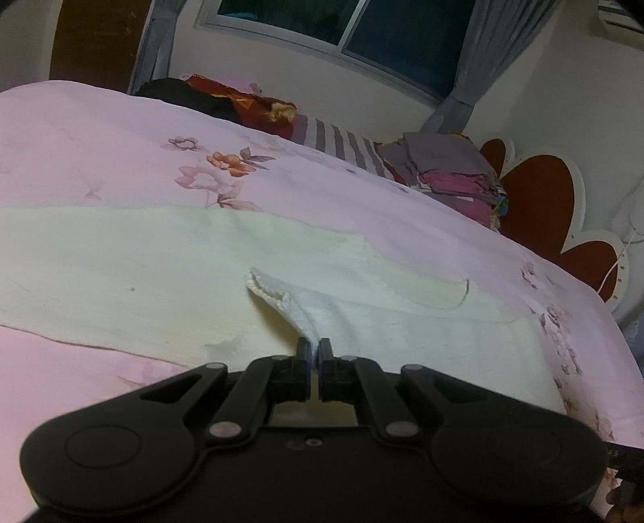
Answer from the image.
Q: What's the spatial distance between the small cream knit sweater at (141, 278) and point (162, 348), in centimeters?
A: Best guess: 5.5 cm.
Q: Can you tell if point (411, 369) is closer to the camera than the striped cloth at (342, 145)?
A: yes
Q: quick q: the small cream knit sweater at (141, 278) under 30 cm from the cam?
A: yes
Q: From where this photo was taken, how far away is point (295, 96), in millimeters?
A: Somewhere near 1564 mm.
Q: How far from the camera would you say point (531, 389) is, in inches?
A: Somewhere near 9.3 in.
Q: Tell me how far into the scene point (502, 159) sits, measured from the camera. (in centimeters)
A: The camera is 148.1 cm from point (502, 159).
